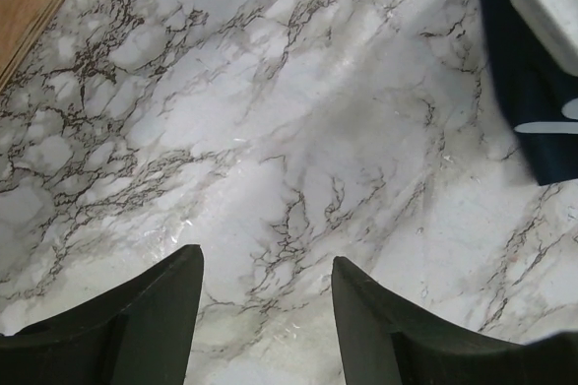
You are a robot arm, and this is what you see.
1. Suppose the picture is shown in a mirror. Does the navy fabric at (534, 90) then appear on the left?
yes
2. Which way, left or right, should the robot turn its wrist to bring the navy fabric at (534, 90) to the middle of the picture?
right
